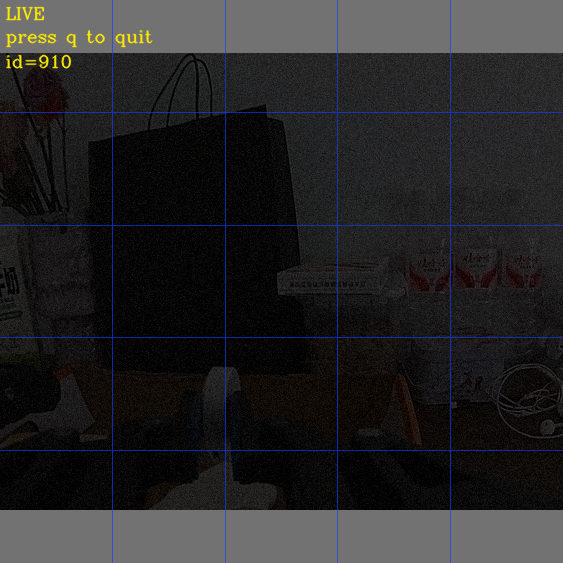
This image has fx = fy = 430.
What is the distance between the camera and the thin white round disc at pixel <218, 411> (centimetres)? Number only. 11.9
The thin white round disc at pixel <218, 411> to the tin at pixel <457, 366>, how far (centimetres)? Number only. 36.7
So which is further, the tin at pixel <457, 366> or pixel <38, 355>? pixel <38, 355>
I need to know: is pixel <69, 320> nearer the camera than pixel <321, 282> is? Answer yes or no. no
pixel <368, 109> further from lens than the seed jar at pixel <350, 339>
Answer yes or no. yes
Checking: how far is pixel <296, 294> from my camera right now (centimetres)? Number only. 40.0
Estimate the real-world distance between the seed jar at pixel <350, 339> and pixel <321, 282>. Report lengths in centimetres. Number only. 9.3
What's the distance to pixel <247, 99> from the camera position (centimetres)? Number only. 54.7
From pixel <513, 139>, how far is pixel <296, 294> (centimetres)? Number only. 36.9
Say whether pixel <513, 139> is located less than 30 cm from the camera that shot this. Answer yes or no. no
